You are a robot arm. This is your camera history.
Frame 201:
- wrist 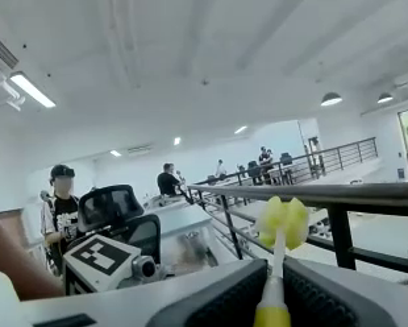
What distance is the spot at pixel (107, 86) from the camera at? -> Roughly 4.40 m.
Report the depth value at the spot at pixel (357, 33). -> About 2.99 m from the camera.
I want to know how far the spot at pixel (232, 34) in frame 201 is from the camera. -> 3.52 m or so.
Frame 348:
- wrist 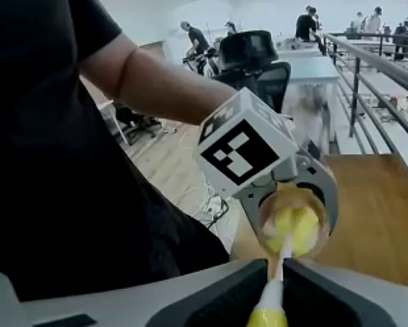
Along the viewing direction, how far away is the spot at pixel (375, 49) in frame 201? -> It's roughly 3.28 m from the lens.
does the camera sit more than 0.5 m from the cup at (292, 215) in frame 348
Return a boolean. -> false
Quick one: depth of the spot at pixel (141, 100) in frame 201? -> Its depth is about 4.87 m.
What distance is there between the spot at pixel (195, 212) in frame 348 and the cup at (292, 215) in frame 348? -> It's about 1.74 m.
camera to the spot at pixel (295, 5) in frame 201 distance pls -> I'd estimate 2.67 m.
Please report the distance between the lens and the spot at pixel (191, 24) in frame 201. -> It's about 3.17 m away.
